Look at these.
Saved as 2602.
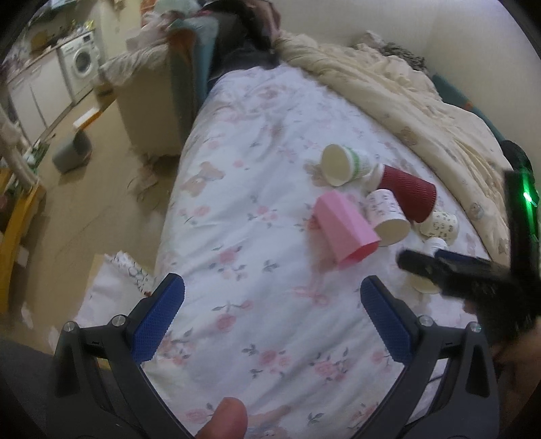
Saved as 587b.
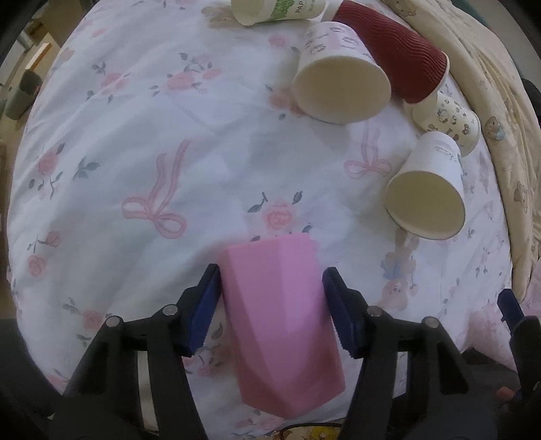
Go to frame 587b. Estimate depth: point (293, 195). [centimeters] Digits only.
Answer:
14.2
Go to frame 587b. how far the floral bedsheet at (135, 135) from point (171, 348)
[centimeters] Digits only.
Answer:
13.4
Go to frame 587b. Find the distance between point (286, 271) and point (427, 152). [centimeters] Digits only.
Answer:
13.7
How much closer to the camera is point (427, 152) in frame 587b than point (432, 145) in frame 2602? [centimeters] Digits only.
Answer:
29.7
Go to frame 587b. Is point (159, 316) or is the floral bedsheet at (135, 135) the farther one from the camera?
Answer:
floral bedsheet at (135, 135)
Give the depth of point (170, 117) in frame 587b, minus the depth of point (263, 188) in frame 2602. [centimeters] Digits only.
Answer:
-18.9
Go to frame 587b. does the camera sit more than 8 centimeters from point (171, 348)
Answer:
no
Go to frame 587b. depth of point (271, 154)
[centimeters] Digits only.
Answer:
14.0
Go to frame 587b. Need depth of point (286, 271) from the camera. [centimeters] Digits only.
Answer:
10.0
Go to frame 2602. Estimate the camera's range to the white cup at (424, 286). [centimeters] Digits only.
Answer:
25.4
